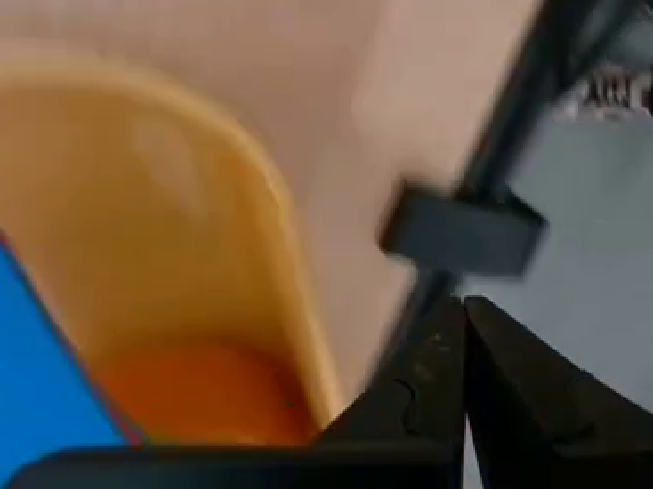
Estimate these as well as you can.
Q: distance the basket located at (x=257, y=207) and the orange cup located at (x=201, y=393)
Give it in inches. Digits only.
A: 2.4
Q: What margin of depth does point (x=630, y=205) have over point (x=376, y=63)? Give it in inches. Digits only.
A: 38.8
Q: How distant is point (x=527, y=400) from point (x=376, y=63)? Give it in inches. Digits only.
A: 5.0
